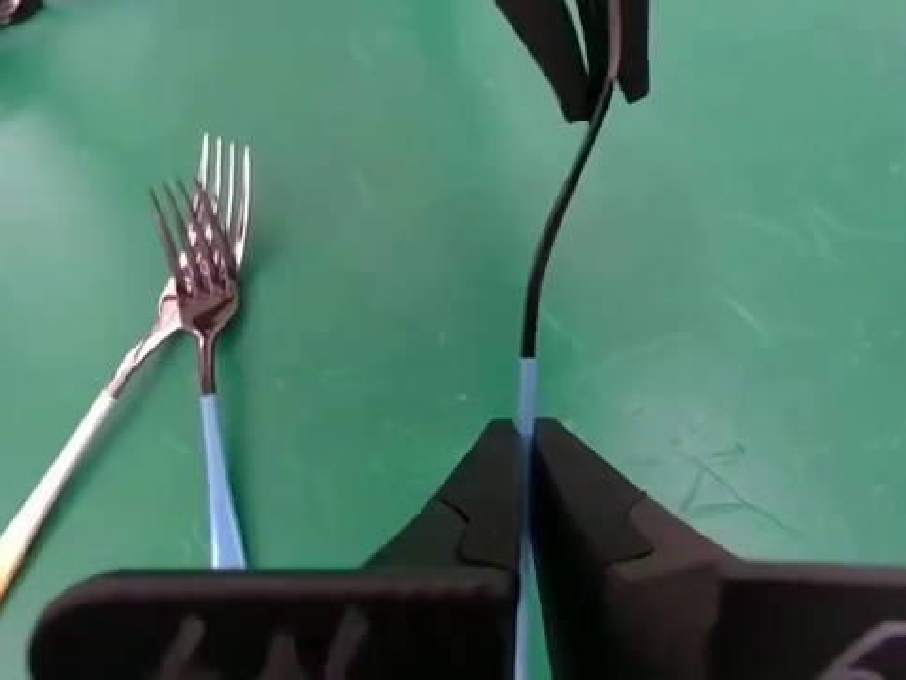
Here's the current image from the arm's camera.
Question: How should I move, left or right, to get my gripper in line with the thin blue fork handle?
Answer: left

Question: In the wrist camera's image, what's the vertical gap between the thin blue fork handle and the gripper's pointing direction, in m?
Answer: down: 0.055

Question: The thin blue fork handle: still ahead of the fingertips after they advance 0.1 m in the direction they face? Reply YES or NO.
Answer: NO

